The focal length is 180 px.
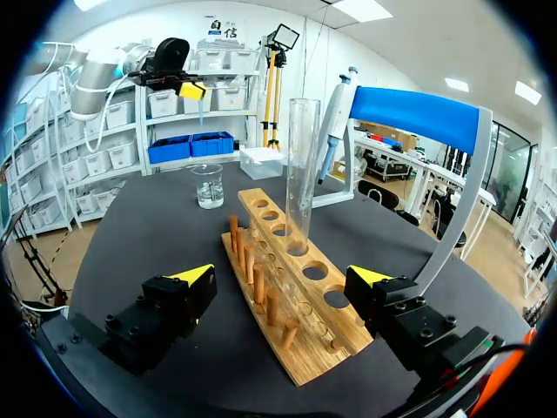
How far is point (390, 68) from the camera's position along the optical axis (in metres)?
2.751

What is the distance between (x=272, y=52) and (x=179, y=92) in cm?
161.6

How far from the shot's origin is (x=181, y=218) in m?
0.337

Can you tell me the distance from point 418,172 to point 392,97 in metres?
1.609

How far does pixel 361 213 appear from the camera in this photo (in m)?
0.389

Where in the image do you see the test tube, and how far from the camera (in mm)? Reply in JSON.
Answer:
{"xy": [302, 166], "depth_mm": 121}

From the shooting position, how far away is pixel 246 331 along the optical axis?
16.0cm

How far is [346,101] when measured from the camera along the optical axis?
26.5 cm

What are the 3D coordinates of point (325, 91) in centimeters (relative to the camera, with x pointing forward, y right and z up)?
(244.7, 69.1, 177.3)

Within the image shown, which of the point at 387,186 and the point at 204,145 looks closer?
the point at 204,145

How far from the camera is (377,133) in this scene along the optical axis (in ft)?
9.113

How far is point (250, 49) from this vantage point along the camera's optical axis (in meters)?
1.666

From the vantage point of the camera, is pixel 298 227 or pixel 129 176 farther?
pixel 129 176

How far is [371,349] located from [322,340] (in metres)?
0.062

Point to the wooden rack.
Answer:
(300, 300)

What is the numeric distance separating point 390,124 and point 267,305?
0.923 feet

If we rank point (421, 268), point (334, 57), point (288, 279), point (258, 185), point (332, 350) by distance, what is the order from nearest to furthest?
point (332, 350) → point (288, 279) → point (421, 268) → point (258, 185) → point (334, 57)

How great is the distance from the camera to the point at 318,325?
15.8 cm

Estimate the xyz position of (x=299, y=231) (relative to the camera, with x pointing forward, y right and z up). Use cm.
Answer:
(14.7, 1.4, -2.2)
